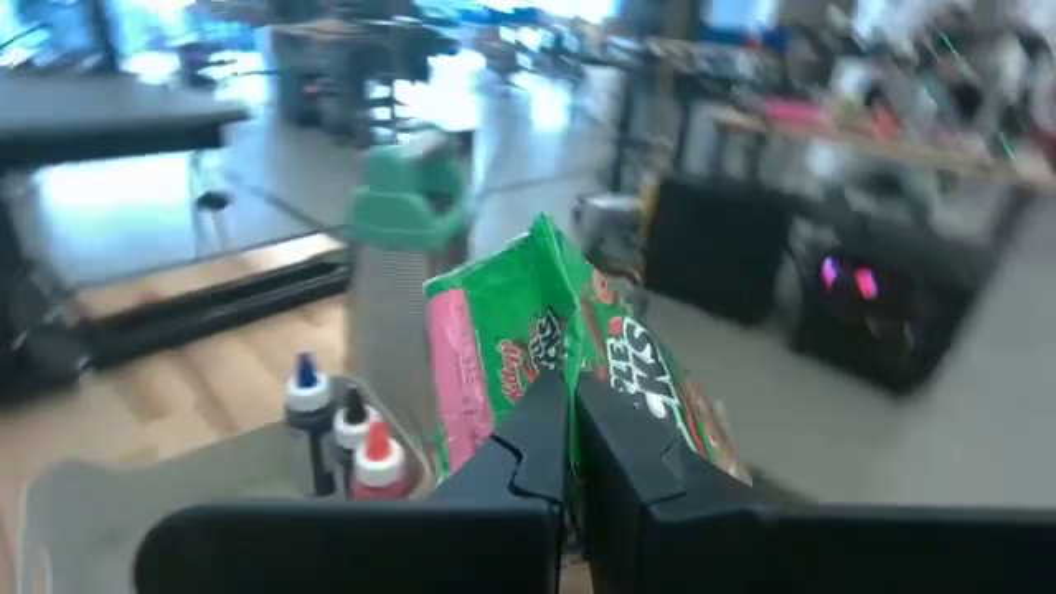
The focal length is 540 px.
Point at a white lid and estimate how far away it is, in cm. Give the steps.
Location: (306, 398)
Edges: (288, 396), (329, 390)
Apparent span = √((329 − 288)² + (396 − 390)²) = 41 px
True span ≈ 2.6 cm
Distance from the camera = focal length × true span ÷ apparent span = 540 × 2.6 ÷ 41 = 34.2 cm
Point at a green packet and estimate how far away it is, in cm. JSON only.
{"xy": [530, 314], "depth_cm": 12.3}
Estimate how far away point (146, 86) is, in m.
1.02
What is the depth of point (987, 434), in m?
1.90
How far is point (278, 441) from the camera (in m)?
0.40
